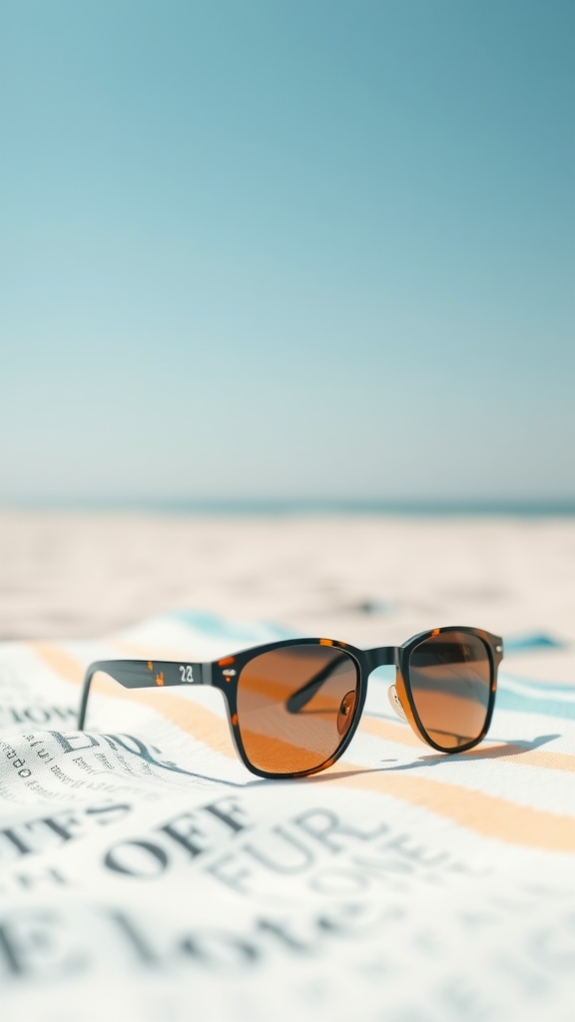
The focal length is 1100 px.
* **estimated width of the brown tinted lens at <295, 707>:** 49 millimeters
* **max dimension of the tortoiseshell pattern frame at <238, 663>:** 143 millimeters
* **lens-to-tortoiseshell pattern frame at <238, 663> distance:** 369 millimeters
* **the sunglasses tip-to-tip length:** 147 millimeters
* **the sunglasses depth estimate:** 398 millimeters
